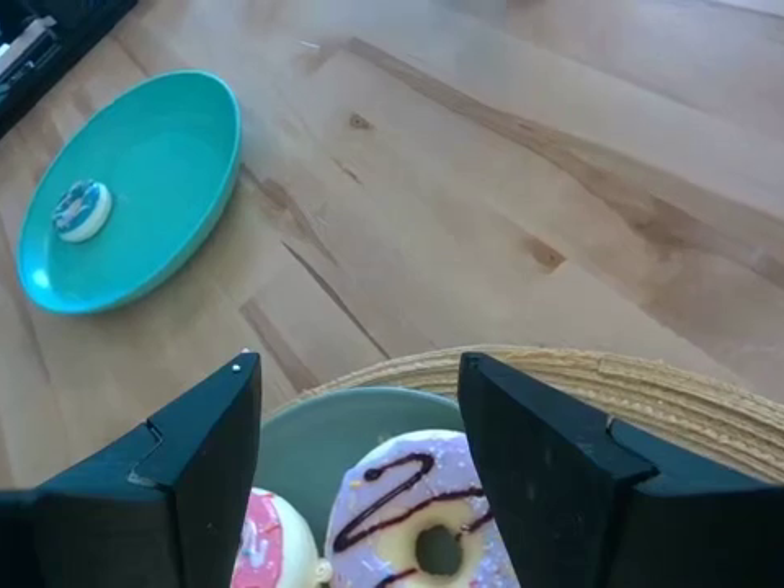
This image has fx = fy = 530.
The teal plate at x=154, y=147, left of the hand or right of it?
Left

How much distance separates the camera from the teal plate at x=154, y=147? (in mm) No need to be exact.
About 407 mm

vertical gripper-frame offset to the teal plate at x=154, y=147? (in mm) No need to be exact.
16 mm up

